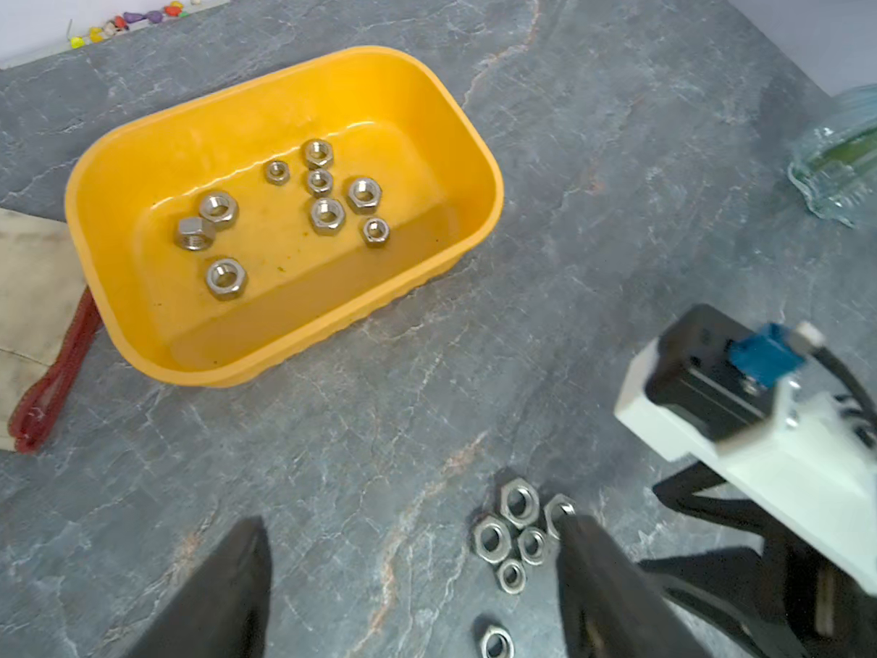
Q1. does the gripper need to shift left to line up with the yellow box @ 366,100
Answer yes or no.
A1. yes

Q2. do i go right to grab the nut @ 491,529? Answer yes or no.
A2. yes

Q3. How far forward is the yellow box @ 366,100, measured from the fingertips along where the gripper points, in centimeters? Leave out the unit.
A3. 33.3

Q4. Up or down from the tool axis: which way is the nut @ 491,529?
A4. down

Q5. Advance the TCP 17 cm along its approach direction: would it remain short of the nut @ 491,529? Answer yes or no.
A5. no

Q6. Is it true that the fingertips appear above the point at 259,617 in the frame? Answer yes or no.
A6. yes

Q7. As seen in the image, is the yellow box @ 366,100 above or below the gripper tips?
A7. above

